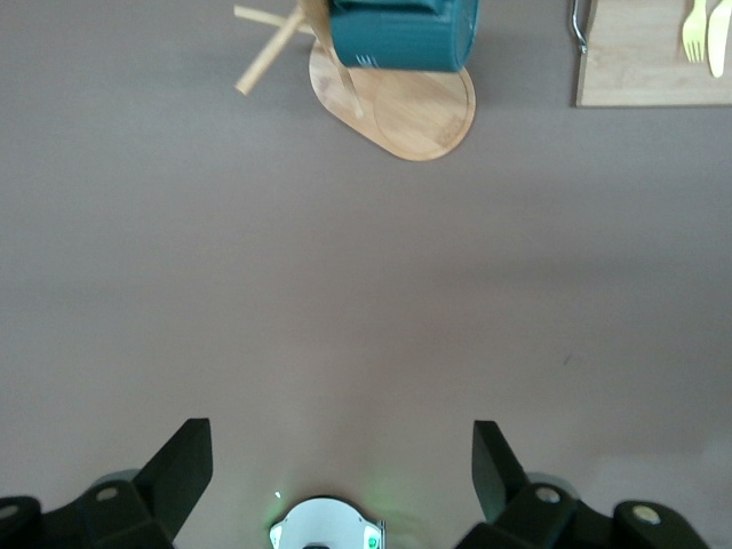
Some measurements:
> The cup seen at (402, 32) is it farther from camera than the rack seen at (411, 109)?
no
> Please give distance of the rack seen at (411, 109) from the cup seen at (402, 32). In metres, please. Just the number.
0.245
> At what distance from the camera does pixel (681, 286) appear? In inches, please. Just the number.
25.0
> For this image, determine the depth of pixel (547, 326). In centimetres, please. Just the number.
65.5
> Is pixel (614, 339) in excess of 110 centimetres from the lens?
no
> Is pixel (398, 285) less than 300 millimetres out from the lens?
no
